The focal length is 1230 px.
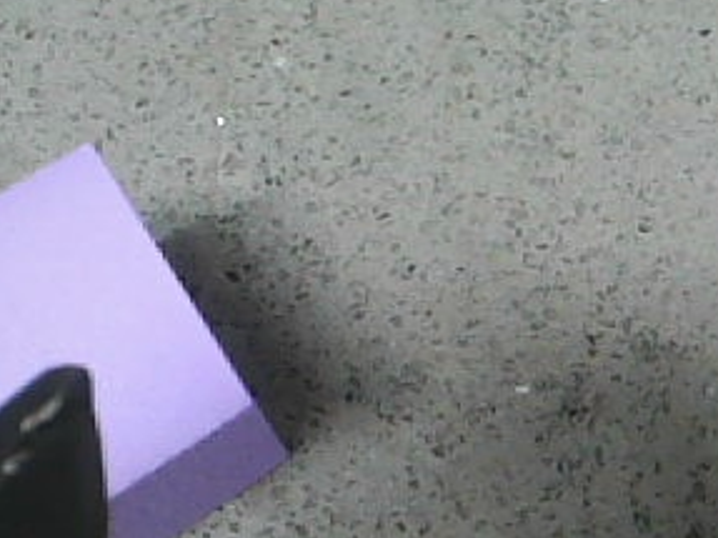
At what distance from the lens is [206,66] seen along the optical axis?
12.02 inches

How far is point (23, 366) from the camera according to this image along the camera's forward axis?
22.4cm

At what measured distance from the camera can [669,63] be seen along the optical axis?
29.9 cm

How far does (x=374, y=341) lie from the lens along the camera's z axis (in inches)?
11.17

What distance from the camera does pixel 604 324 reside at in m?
0.28

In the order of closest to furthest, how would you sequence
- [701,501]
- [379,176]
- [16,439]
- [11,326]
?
1. [16,439]
2. [11,326]
3. [701,501]
4. [379,176]

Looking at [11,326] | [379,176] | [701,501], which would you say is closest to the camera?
[11,326]

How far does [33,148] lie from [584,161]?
132mm

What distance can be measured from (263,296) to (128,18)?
0.08 metres

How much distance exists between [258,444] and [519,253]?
7.8 centimetres

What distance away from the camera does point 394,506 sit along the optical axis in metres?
0.27

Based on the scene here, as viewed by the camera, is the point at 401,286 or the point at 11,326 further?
the point at 401,286

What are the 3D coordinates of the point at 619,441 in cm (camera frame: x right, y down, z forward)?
(5.7, 3.8, 27.4)

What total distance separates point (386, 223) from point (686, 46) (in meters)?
0.09

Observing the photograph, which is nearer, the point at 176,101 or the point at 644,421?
the point at 644,421

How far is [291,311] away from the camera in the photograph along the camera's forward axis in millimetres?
286

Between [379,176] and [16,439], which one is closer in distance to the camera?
[16,439]

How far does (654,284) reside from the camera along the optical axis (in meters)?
0.28

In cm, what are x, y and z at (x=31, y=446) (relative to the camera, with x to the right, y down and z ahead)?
(-2.5, 1.4, 10.3)

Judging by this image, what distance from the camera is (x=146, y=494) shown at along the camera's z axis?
229mm

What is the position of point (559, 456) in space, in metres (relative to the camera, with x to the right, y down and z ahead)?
(0.044, 0.041, 0.274)

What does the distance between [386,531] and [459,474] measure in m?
0.02

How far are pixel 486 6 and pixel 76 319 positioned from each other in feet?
0.45
